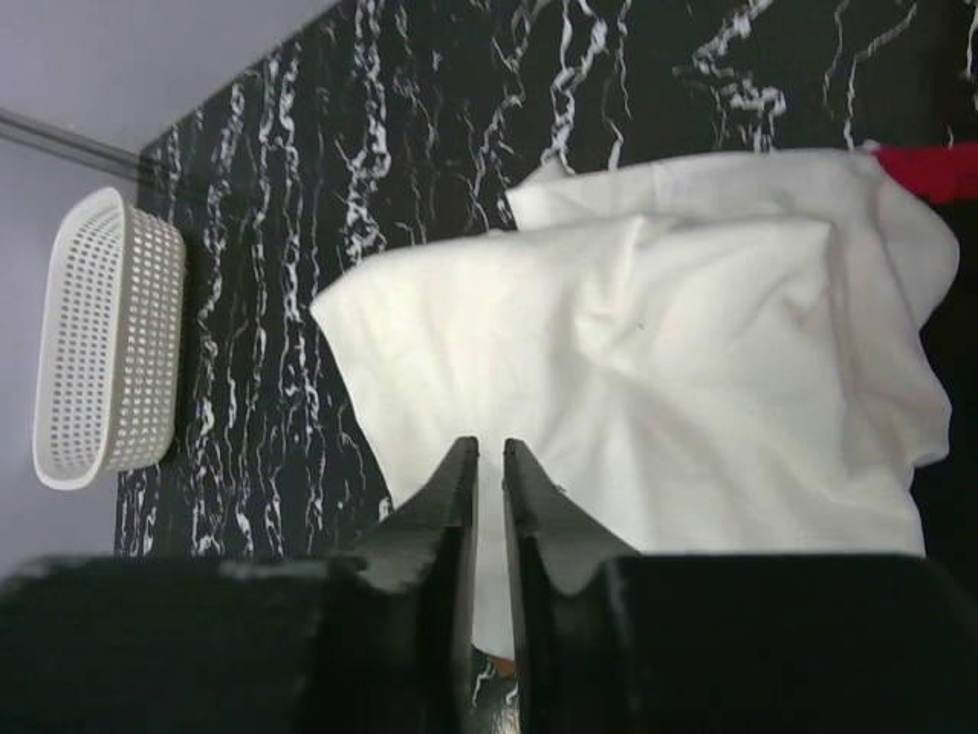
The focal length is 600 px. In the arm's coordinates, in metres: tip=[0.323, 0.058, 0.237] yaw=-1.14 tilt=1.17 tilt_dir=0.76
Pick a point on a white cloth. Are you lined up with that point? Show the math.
White cloth: at (700, 352)
Spot straight below the gripper: (642, 462)
Offset right in the picture ≈ 0.027 m
Offset up in the picture ≈ 0.036 m
Picture right, in the arm's axes = (cos(yaw), sin(yaw)) = (cos(-1.14), sin(-1.14)) = (0.418, -0.909)
Picture up, in the arm's axes = (-sin(yaw), cos(yaw)) = (0.909, 0.418)
Move = offset right * picture right + offset up * picture up = 0.027 * (0.418, -0.909) + 0.036 * (0.909, 0.418) = (0.044, -0.009) m
Goal = tip + move = (0.323, 0.058) + (0.044, -0.009) = (0.367, 0.049) m
Distance to move = sqrt(0.044^2 + (-0.009)^2) = 0.045 m
Lined up (within 0.02 m)? 0.045 >= 0.02, so no
